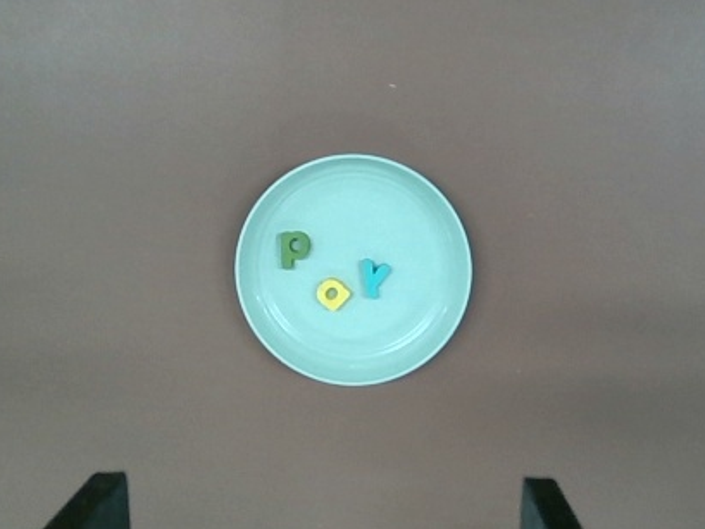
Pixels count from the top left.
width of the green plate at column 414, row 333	19.9 centimeters
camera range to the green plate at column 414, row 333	58.6 centimeters
